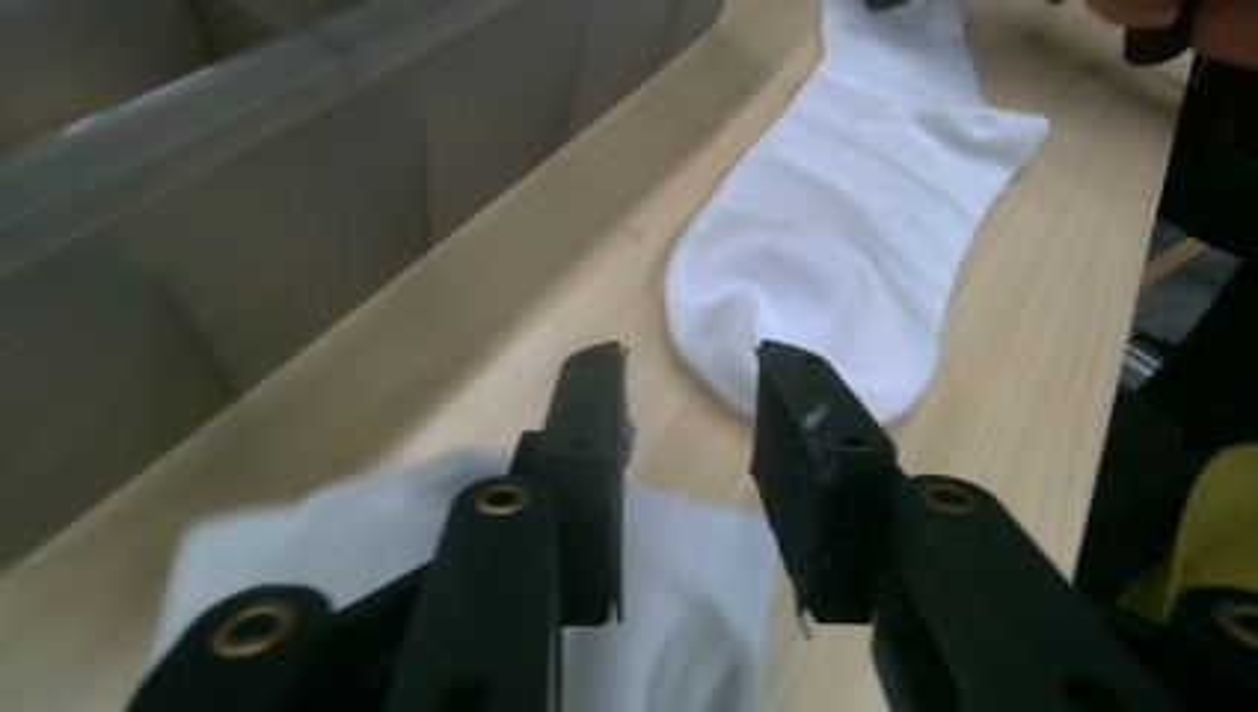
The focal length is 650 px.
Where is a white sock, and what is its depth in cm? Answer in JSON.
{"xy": [820, 256], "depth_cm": 20.7}
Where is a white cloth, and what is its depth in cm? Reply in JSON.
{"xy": [674, 660], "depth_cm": 13.8}
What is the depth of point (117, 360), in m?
0.106
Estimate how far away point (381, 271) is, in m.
0.160
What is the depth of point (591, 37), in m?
0.173
